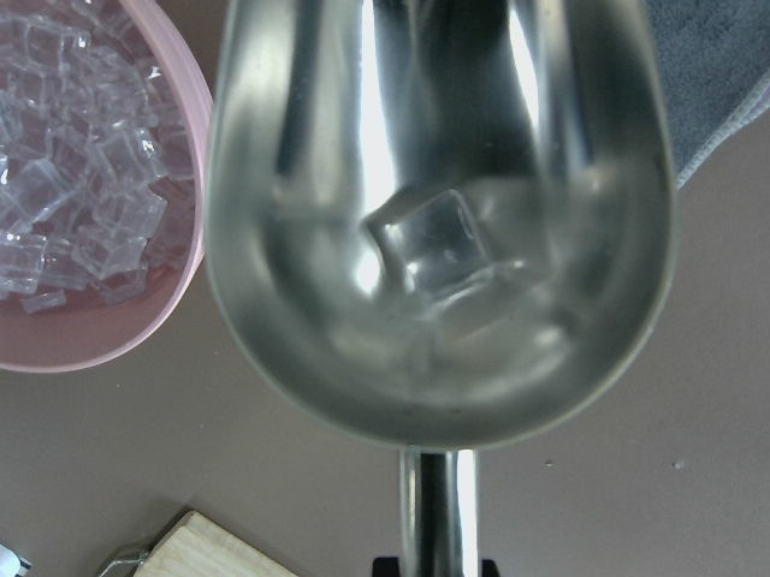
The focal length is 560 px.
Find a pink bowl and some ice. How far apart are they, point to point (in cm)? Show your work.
Pink bowl: pixel (73, 337), depth ≈ 27.3 cm
Ice: pixel (19, 249), depth ≈ 27.2 cm
Offset in the image plane ≈ 5.0 cm
Depth offset = 27.3 - 27.2 = 0.1 cm
Distance = √(offset in the image plane² + depth offset²) = √(5.0² + 0.1²) = 5.0 cm
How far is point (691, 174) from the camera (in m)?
0.276
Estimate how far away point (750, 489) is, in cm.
35.6
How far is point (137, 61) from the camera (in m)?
0.242
